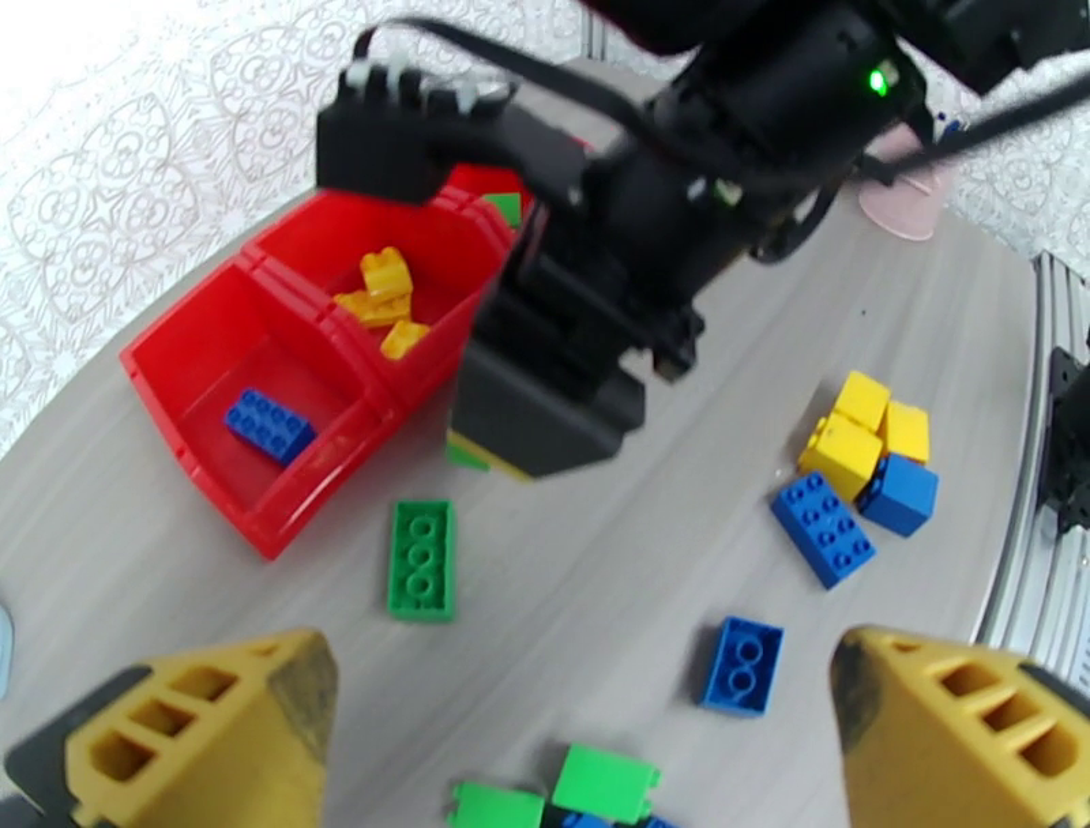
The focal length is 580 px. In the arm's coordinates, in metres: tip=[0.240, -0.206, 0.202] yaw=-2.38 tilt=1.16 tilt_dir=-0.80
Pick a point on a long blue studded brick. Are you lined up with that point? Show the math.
Long blue studded brick: at (269, 425)
Spot straight below the gripper: (573, 742)
Error right in the image ≈ -0.196 m
Error up in the image ≈ 0.174 m
Image right, in the arm's axes = (cos(yaw), sin(yaw)) = (cos(-2.38), sin(-2.38)) = (-0.724, -0.690)
Image up, in the arm's axes = (-sin(yaw), cos(yaw)) = (0.690, -0.724)
Move = error right * image right + error up * image up = -0.196 * (-0.724, -0.690) + 0.174 * (0.690, -0.724) = (0.262, 0.009) m
Target = tip + move = (0.240, -0.206) + (0.262, 0.009) = (0.502, -0.197) m
Length of the move = sqrt(0.262^2 + 0.009^2) = 0.262 m
Lined up (within 0.02 m)? 0.262 >= 0.02, so no
